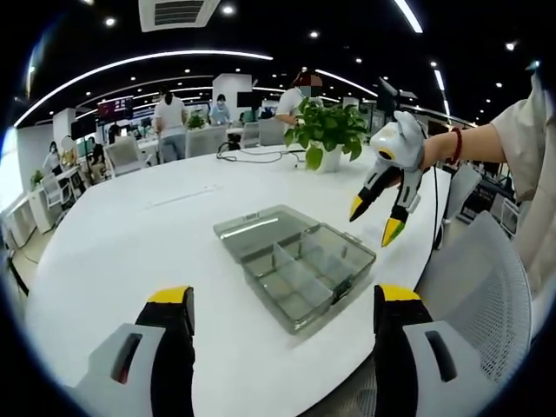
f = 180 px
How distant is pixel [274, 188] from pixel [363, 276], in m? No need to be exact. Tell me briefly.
Between pixel [363, 276] and pixel [274, 188], the distance is 0.40 m.
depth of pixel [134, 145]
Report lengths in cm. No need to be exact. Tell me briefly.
Seen from the camera, pixel [134, 145] lies at a depth of 131 cm.
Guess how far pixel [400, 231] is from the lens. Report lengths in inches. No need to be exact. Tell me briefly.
Pixel [400, 231] sits 9 in from the camera.
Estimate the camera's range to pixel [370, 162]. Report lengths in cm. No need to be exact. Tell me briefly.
From where the picture was taken, pixel [370, 162] is about 99 cm away.
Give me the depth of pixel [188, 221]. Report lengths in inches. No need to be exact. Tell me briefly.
The depth of pixel [188, 221] is 15 in.
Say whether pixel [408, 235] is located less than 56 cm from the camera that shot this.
Yes.
